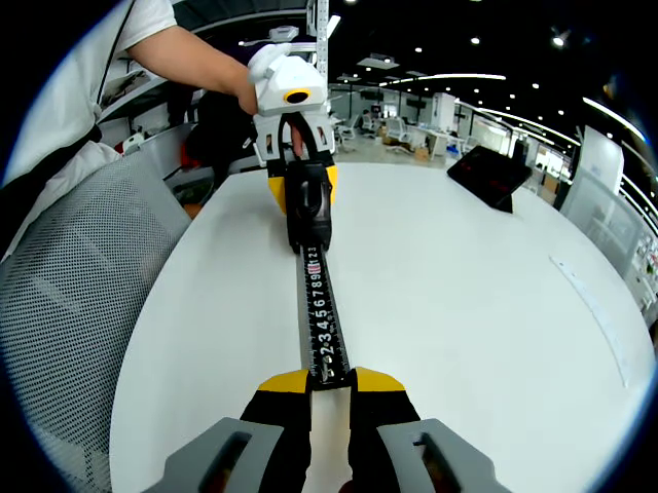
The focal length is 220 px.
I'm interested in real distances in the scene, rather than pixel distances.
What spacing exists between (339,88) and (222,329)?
6.162 meters

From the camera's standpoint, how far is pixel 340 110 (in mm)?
4686

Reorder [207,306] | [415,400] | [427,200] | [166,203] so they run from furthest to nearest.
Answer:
[427,200]
[166,203]
[207,306]
[415,400]

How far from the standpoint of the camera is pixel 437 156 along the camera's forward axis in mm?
3735

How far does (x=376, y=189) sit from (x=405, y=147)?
4.509 meters

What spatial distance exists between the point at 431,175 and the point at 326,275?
0.463m

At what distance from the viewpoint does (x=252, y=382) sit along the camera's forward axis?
119 millimetres

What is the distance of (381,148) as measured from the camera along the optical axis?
13.137 feet

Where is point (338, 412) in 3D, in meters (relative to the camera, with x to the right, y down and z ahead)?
(0.004, 0.090, 0.107)

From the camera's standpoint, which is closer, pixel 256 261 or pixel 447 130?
pixel 256 261

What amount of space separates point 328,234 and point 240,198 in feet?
0.771

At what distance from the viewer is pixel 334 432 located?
0.314 ft

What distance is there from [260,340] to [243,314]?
30 millimetres

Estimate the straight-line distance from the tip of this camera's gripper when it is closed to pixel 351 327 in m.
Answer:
0.035

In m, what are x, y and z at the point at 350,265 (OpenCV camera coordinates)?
(0.017, 0.005, 0.211)

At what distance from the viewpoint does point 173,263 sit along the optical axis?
21.6 centimetres

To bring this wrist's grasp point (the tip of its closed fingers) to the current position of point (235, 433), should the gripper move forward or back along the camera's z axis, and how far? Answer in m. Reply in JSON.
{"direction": "back", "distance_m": 0.079}

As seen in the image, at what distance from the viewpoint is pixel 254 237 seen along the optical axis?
256 millimetres

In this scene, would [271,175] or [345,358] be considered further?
[271,175]

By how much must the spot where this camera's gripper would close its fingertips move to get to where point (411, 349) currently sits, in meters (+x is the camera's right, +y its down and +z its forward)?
(0.053, 0.003, 0.015)

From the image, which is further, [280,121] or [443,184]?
[443,184]

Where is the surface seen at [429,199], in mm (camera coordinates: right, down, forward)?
(172, -109, 349)

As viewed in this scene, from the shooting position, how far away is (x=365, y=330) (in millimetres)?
154

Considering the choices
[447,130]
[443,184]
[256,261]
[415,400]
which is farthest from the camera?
[447,130]

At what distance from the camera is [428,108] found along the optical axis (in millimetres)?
4234

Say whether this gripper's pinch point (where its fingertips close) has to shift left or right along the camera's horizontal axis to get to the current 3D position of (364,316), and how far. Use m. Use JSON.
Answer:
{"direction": "right", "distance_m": 0.021}

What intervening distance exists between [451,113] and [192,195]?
572.4cm
